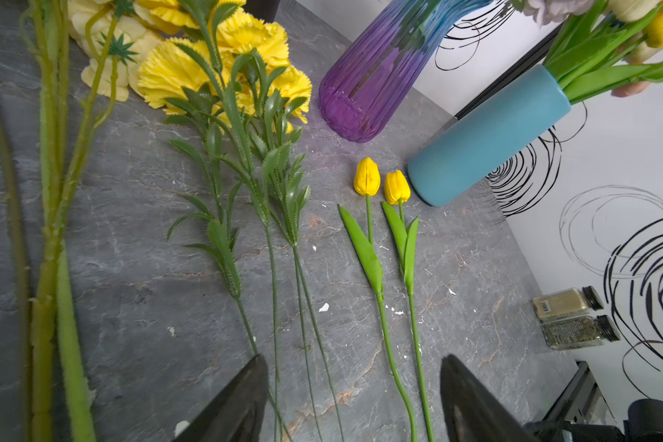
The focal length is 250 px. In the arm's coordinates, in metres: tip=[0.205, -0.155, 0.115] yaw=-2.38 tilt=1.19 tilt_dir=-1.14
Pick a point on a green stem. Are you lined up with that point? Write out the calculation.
Green stem: pixel (381, 304)
Spot straight below the gripper: (251, 380)
Error right in the picture ≈ 0.116 m
Error up in the picture ≈ 0.068 m
Picture right, in the arm's axes = (cos(yaw), sin(yaw)) = (cos(-2.38), sin(-2.38)) = (-0.724, -0.690)
Picture up, in the arm's axes = (-sin(yaw), cos(yaw)) = (0.690, -0.724)
Move = error right × picture right + error up × picture up = 0.116 × (-0.724, -0.690) + 0.068 × (0.690, -0.724) = (-0.037, -0.129) m
New position = tip + move = (0.205, -0.155) + (-0.037, -0.129) = (0.168, -0.284) m
Length of the move = √((-0.037)² + (-0.129)²) = 0.134 m
Lined up (within 0.02 m)? 0.134 ≥ 0.02, so no
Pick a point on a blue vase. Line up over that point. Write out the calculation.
Blue vase: pixel (498, 128)
Spot straight below the gripper: (251, 380)
Error right in the picture ≈ 0.215 m
Error up in the picture ≈ 0.272 m
Picture right, in the arm's axes = (cos(yaw), sin(yaw)) = (cos(-2.38), sin(-2.38)) = (-0.724, -0.690)
Picture up, in the arm's axes = (-sin(yaw), cos(yaw)) = (0.690, -0.724)
Move = error right × picture right + error up × picture up = 0.215 × (-0.724, -0.690) + 0.272 × (0.690, -0.724) = (0.032, -0.345) m
New position = tip + move = (0.205, -0.155) + (0.032, -0.345) = (0.237, -0.500) m
Length of the move = √(0.032² + (-0.345)²) = 0.346 m
Lined up to begin with (within 0.02 m)? 0.346 ≥ 0.02, so no
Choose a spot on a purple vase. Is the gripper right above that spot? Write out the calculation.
Purple vase: pixel (366, 83)
Spot straight below the gripper: (251, 380)
Error right in the picture ≈ 0.047 m
Error up in the picture ≈ 0.295 m
Picture right, in the arm's axes = (cos(yaw), sin(yaw)) = (cos(-2.38), sin(-2.38)) = (-0.724, -0.690)
Picture up, in the arm's axes = (-sin(yaw), cos(yaw)) = (0.690, -0.724)
Move = error right × picture right + error up × picture up = 0.047 × (-0.724, -0.690) + 0.295 × (0.690, -0.724) = (0.170, -0.246) m
New position = tip + move = (0.205, -0.155) + (0.170, -0.246) = (0.375, -0.401) m
Length of the move = √(0.170² + (-0.246)²) = 0.299 m
Lined up (within 0.02 m)? 0.299 ≥ 0.02, so no
